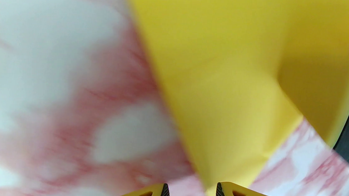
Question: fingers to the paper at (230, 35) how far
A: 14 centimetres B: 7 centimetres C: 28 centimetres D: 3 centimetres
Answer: B

